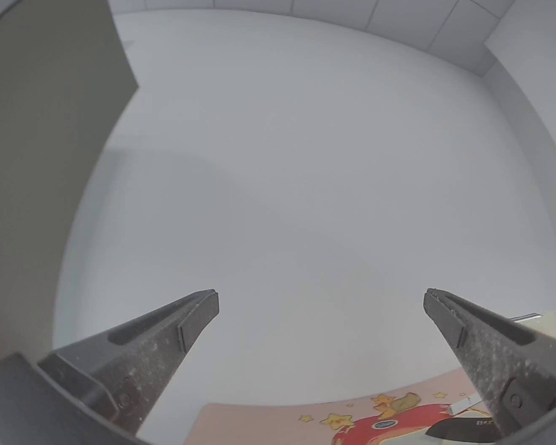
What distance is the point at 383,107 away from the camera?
91.2 centimetres

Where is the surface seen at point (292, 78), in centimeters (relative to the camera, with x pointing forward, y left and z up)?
(92.2, -5.3, 68.9)

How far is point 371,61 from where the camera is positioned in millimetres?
1036

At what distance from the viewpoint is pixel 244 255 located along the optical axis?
2.222 ft

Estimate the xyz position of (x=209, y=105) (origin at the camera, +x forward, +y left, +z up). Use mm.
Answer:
(837, 304, 478)

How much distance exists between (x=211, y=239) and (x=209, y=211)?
90mm

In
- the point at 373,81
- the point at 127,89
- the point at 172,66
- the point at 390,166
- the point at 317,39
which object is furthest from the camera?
the point at 317,39

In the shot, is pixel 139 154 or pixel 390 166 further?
pixel 390 166

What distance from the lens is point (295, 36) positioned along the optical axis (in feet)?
3.452

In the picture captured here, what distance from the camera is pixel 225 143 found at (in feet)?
2.586

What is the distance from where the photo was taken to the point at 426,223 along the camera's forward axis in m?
0.745

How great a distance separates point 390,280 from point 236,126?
0.800 metres

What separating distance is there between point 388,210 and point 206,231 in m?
0.636

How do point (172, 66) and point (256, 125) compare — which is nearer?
point (256, 125)

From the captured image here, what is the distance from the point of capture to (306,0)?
3.308 ft

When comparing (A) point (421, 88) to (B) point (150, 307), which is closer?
(B) point (150, 307)

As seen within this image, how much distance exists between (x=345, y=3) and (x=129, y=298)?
1.943 metres

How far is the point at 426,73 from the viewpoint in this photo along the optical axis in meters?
1.068

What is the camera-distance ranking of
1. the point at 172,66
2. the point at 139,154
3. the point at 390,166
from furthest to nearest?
the point at 172,66, the point at 390,166, the point at 139,154

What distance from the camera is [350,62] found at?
1.011m

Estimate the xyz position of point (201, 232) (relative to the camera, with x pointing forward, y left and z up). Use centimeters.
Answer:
(68.8, 23.9, -3.5)

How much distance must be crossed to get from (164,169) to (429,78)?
1636 mm

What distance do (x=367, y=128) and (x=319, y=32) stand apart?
34.69 inches
